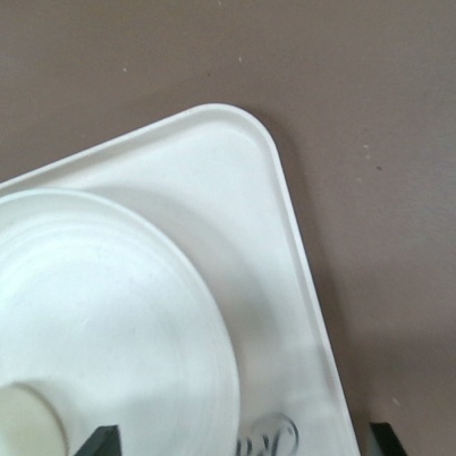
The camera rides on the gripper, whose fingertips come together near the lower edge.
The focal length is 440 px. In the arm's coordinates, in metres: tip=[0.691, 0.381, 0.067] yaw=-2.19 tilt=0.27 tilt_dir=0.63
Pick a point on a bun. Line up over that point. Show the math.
Bun: pixel (0, 449)
Where the gripper would land: (282, 387)
Offset right in the picture ≈ -0.160 m
Offset up in the picture ≈ -0.041 m
Picture right, in the arm's axes = (cos(yaw), sin(yaw)) = (cos(-2.19), sin(-2.19)) = (-0.580, -0.814)
Picture up, in the arm's axes = (-sin(yaw), cos(yaw)) = (0.814, -0.580)
Move = offset right × picture right + offset up × picture up = -0.160 × (-0.580, -0.814) + (-0.041) × (0.814, -0.580) = (0.059, 0.154) m
Goal = tip + move = (0.691, 0.381) + (0.059, 0.154) = (0.750, 0.535) m
Distance to move = √(0.059² + 0.154²) = 0.165 m
Already lined up (within 0.02 m)? 0.165 ≥ 0.02, so no
